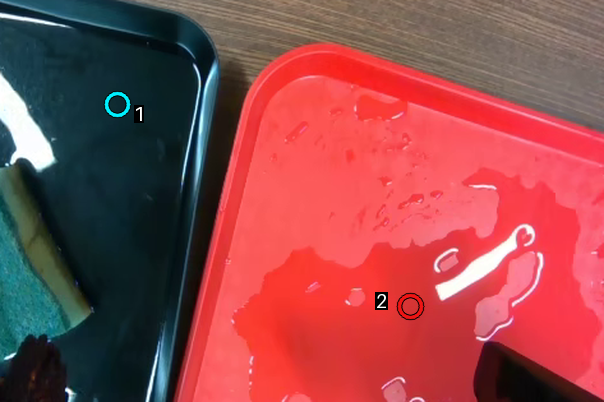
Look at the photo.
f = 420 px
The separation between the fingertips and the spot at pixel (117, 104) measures 18 cm.
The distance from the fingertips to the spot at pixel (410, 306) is 21 cm.
